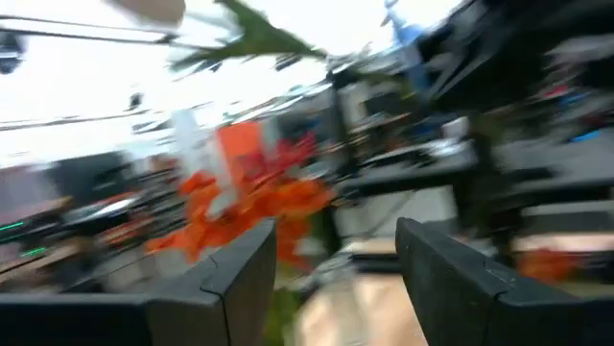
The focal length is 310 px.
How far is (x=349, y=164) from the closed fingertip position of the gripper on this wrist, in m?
1.025

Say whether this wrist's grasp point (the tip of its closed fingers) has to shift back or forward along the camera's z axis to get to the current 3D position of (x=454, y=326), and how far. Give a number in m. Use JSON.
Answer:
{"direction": "back", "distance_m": 0.038}

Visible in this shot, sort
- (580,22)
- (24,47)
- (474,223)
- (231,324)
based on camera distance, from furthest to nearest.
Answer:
(24,47) → (474,223) → (580,22) → (231,324)

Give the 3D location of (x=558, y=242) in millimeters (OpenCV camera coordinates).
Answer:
(490, 131, 605)

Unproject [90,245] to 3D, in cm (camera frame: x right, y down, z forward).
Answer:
(-199.2, 63.3, 279.7)

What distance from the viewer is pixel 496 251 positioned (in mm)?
553

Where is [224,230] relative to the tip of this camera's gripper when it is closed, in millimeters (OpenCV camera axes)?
(-77, 23, 134)

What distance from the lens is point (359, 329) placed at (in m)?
0.494

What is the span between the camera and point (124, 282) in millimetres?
3380

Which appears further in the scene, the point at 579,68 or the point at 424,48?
the point at 424,48

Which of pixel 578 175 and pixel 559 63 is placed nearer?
pixel 559 63

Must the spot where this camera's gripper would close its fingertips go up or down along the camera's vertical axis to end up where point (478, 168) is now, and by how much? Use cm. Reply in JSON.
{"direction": "up", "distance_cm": 3.2}

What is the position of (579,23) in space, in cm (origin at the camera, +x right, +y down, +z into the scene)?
(18.1, -10.2, 20.6)

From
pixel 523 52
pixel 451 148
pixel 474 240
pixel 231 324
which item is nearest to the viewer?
pixel 231 324

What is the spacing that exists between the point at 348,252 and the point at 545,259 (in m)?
0.442

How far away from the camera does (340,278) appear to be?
1.609 ft

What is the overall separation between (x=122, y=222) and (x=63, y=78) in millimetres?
1595

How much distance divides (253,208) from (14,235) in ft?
10.694

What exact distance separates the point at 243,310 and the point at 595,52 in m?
0.272

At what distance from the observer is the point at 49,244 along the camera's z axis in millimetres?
2567

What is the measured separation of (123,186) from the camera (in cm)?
301.3

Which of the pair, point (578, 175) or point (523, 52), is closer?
point (523, 52)

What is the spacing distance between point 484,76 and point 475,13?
0.243ft

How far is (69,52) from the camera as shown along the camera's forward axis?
3.128 meters

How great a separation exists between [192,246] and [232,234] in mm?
32

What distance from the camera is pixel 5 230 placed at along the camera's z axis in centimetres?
246.4

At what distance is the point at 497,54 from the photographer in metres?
0.233
